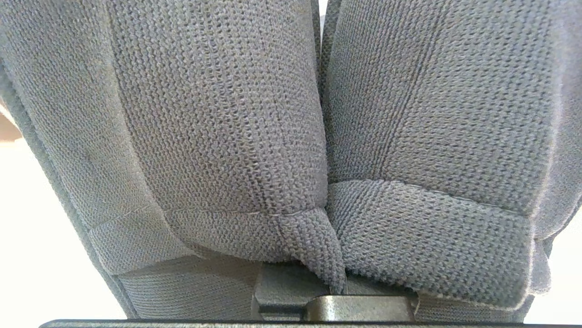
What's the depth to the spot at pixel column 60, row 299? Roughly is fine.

63 cm

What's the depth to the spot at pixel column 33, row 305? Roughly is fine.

63 cm

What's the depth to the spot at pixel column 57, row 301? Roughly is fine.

63 cm

